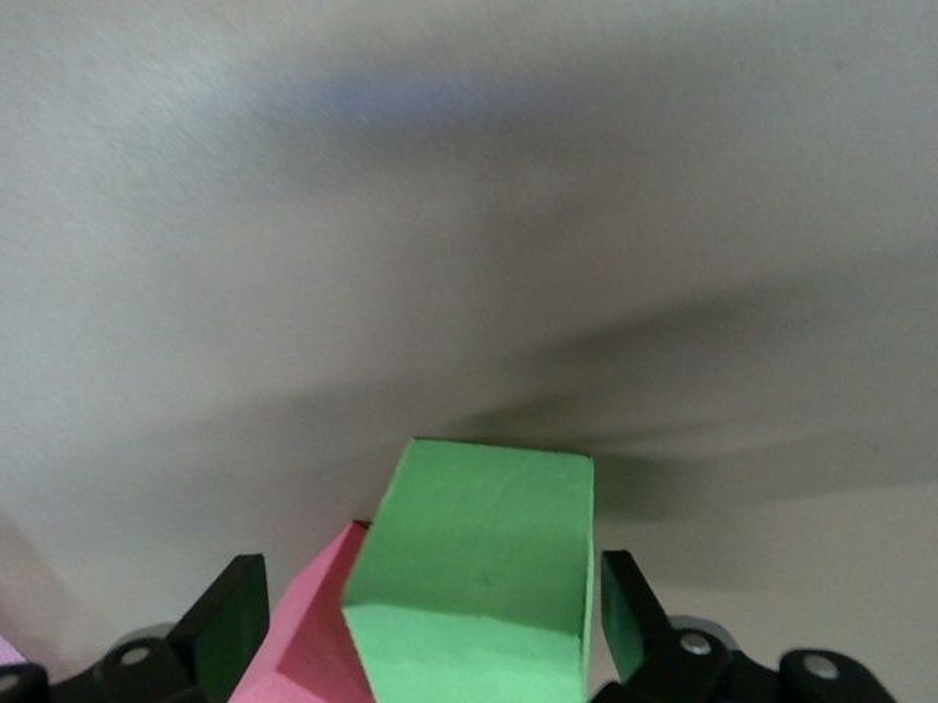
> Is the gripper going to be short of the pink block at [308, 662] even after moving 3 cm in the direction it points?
No
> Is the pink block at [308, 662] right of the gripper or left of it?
With respect to the fingers, the pink block at [308, 662] is located on the left.
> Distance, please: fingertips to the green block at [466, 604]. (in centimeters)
The distance separating the green block at [466, 604] from the fingertips is 2.9 cm.
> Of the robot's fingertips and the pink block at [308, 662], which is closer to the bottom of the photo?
The pink block at [308, 662] is nearer the bottom of the photo than the robot's fingertips.
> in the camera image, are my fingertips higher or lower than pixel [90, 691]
In the camera image, the fingertips appear higher than pixel [90, 691].
